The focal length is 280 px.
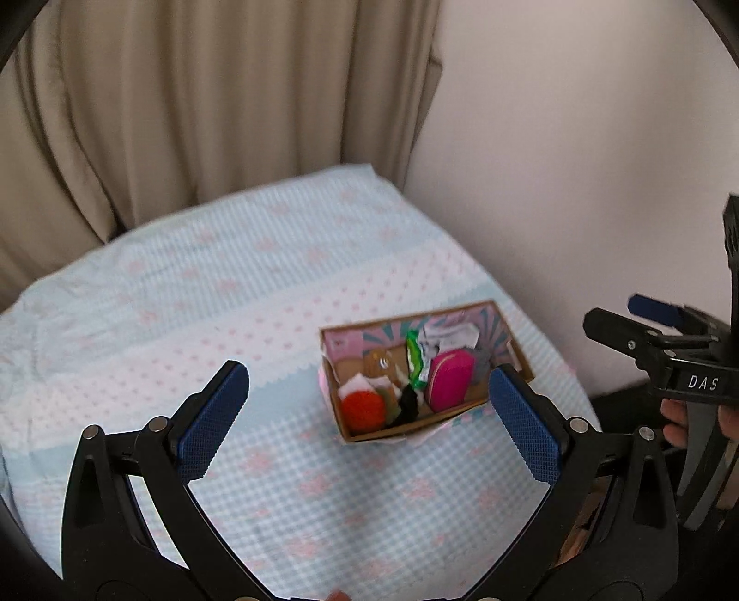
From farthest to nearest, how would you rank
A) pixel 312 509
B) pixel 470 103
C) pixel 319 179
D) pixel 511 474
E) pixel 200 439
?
pixel 319 179, pixel 470 103, pixel 511 474, pixel 312 509, pixel 200 439

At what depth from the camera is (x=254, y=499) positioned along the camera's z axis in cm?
33.9

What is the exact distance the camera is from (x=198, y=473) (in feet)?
0.202

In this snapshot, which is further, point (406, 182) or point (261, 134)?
point (406, 182)

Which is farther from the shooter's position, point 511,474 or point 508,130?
point 508,130

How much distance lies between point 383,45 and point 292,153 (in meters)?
0.469

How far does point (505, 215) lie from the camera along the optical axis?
0.712 meters

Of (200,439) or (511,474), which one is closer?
(200,439)

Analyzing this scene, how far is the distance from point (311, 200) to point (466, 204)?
47.6 cm

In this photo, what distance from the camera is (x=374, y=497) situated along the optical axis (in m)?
0.372

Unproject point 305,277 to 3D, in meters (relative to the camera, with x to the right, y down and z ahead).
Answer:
(-0.147, -0.027, 0.652)

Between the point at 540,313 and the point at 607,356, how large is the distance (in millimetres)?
242

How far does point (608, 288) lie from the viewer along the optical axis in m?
0.489

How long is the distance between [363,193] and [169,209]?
2.031 ft

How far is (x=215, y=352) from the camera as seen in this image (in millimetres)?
509

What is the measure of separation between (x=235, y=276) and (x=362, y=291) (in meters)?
0.308

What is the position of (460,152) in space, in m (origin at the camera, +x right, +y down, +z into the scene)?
(0.283, -0.420, 0.771)

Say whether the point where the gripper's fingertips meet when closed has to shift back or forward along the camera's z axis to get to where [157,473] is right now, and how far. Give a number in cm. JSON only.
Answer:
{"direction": "back", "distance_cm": 8.6}

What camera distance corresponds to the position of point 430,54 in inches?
26.18

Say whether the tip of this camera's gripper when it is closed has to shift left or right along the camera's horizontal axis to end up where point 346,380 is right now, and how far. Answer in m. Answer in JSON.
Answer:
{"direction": "left", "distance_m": 0.038}

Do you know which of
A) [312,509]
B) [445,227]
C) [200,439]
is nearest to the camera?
[200,439]

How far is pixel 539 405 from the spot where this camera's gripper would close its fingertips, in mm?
79

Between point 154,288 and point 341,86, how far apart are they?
2.559 ft

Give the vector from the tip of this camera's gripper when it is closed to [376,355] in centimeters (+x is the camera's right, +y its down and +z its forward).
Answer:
(1.4, 8.1, 35.9)

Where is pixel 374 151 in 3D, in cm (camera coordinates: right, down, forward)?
(2.4, -51.2, 97.4)

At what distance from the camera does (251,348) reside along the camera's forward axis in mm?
529

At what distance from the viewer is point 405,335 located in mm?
486
